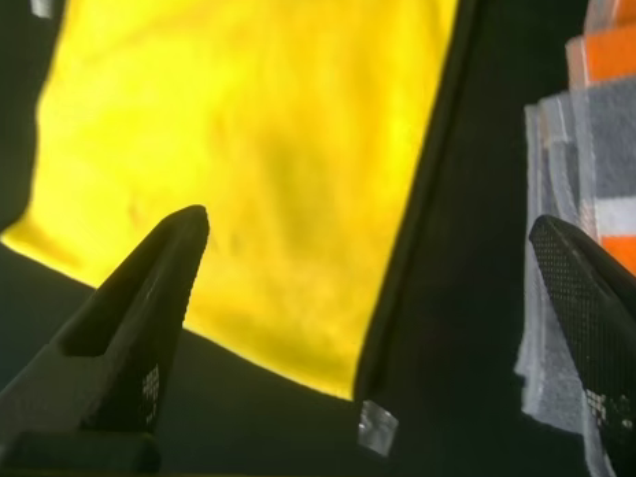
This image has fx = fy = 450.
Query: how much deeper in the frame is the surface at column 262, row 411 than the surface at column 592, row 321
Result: 0.180 m
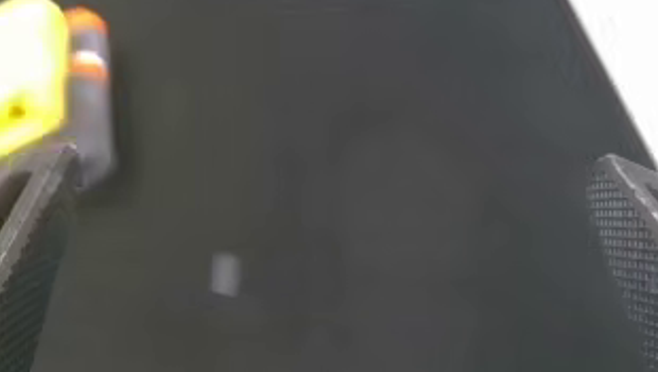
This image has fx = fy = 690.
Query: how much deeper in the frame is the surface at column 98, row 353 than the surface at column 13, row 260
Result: 0.292 m
